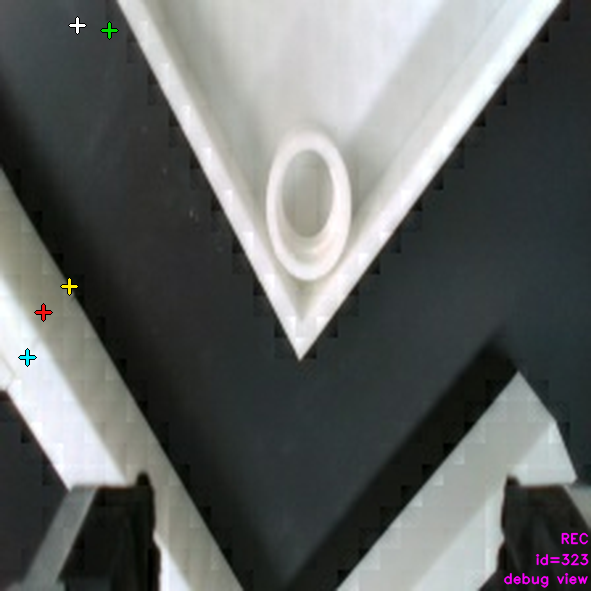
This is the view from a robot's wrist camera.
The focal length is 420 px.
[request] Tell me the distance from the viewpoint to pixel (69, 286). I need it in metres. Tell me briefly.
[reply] Approximately 0.188 m.
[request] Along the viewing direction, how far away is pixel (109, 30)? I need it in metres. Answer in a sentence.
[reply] It's about 0.171 m away.
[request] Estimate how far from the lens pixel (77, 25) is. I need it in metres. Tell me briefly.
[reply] Depth: 0.170 m.
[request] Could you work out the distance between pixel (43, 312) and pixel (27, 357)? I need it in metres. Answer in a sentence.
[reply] I'd say 0.011 m.
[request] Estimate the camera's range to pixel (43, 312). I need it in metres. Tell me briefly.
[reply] Estimated at 0.171 m.
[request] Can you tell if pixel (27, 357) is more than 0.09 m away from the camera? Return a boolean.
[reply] True
